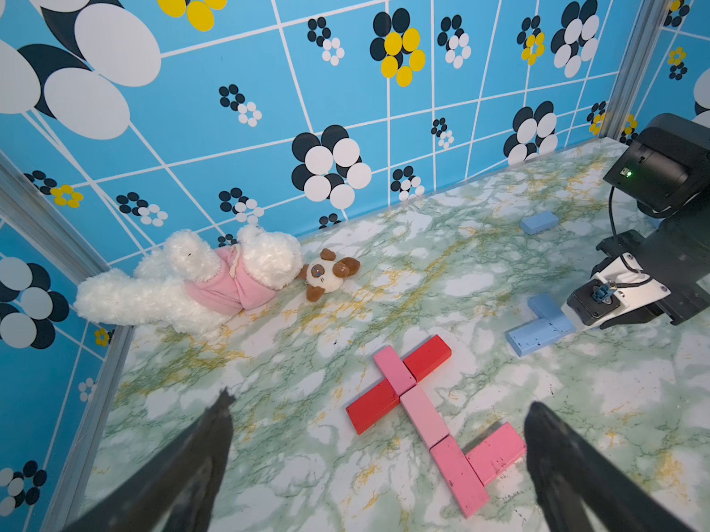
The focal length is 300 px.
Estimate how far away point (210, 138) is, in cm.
51.1
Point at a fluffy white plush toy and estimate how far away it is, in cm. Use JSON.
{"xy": [192, 285], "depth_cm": 40.9}
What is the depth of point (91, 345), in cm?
51.1
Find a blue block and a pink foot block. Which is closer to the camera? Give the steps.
Blue block: pixel (541, 221), depth ≈ 55.6 cm
Pink foot block: pixel (499, 450), depth ≈ 31.8 cm
Depths: 31.8 < 55.6
Closer to the camera: pink foot block
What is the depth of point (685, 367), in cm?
36.1
